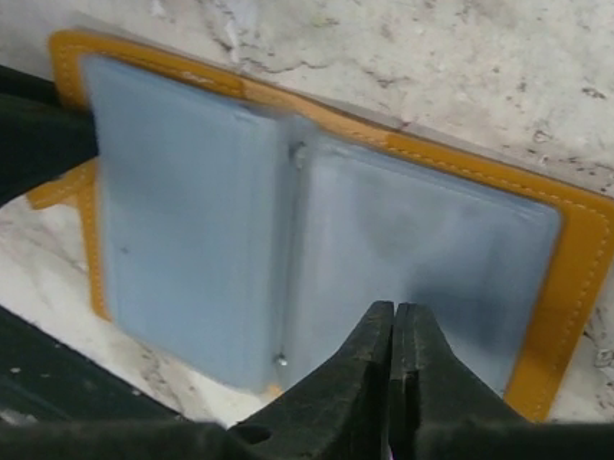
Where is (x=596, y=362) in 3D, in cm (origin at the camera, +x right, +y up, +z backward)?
(7.3, -3.4, -14.8)

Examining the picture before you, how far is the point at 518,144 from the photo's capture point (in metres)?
0.136

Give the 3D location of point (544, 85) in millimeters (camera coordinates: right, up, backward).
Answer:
(51, 31, -127)

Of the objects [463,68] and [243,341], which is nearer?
[463,68]

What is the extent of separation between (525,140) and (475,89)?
0.053ft

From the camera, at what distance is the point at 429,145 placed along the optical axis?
0.146 m

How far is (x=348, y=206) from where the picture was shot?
0.162 meters

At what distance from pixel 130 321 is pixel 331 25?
12.2 centimetres

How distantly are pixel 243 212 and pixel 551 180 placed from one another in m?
0.083

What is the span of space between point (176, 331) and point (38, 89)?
0.081m

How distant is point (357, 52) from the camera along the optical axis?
0.148 meters

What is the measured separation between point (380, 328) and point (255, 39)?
0.083 meters

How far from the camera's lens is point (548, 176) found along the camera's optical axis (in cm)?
13.5

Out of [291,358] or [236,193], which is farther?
[291,358]

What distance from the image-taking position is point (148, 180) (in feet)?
0.616

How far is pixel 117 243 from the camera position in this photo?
205 millimetres

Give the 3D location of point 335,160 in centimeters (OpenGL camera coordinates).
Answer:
(0.8, 1.8, -15.9)

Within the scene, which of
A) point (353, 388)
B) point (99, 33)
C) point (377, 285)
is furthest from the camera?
point (99, 33)

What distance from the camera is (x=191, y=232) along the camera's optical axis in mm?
187

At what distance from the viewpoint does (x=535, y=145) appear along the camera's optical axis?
134mm

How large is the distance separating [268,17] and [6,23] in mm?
93

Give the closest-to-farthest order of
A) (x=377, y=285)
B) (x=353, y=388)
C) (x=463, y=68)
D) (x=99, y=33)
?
(x=353, y=388) < (x=463, y=68) < (x=377, y=285) < (x=99, y=33)
